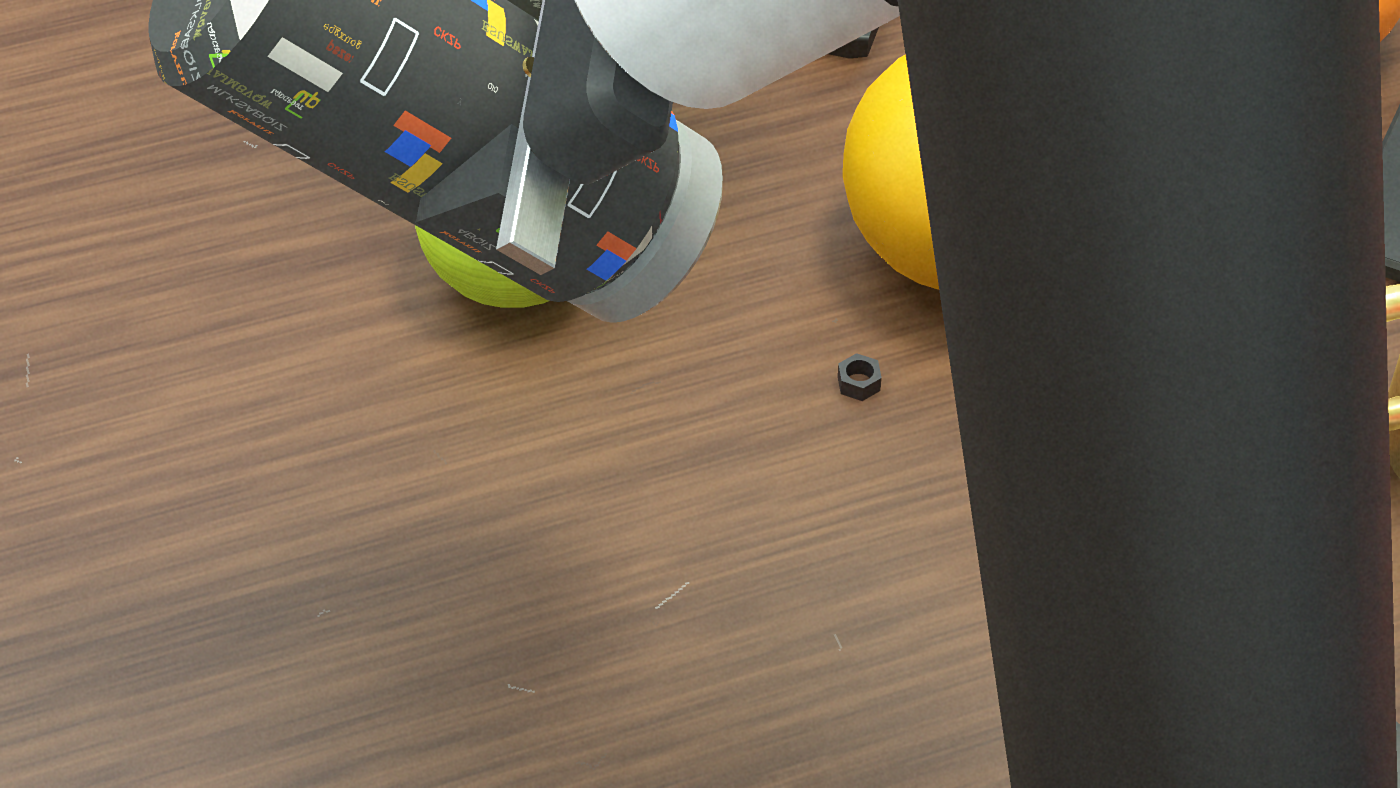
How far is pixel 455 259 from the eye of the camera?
852mm

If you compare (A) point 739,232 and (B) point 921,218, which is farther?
(A) point 739,232

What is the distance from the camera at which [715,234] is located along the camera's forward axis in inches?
35.71

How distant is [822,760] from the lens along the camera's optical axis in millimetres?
772

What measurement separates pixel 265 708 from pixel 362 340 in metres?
0.144

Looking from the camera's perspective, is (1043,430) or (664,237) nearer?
(1043,430)

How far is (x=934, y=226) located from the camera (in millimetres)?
456

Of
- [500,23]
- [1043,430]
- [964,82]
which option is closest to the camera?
[964,82]

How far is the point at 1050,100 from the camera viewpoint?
1.346ft

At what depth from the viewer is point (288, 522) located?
0.827m

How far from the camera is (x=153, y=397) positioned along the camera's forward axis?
859 millimetres

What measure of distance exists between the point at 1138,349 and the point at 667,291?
0.920 feet

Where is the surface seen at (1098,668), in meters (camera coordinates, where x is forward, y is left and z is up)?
(0.481, -0.071, -0.049)

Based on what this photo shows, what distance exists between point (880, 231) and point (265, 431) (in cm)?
20.5

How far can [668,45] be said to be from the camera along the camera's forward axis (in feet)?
1.959

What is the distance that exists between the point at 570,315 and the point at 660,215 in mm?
195

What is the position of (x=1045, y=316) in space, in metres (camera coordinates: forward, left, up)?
(0.438, -0.056, 0.013)
